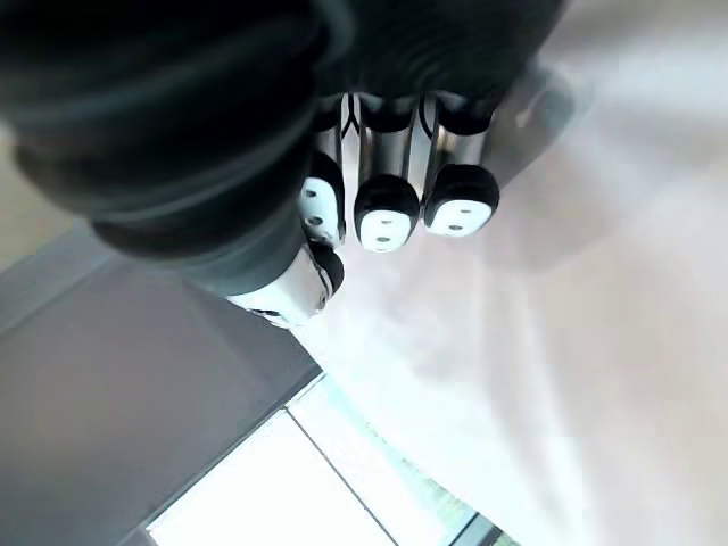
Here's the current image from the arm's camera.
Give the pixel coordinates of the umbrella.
umbrella not visible
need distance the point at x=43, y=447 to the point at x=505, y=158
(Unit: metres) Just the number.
1.907
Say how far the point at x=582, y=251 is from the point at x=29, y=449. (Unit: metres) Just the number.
1.938
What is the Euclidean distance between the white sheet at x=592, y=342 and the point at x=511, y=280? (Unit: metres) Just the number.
0.040
